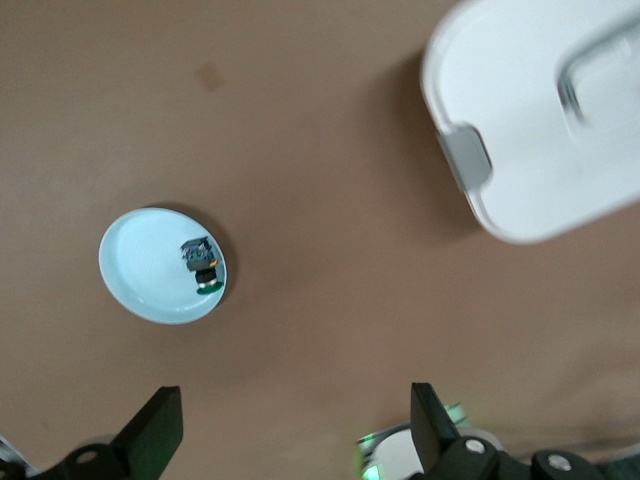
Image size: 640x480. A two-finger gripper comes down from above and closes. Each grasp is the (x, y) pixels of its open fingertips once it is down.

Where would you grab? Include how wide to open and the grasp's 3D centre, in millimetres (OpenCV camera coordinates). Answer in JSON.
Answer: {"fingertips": [[179, 245], [232, 278]], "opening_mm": 90, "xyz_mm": [-171, 26, 568]}

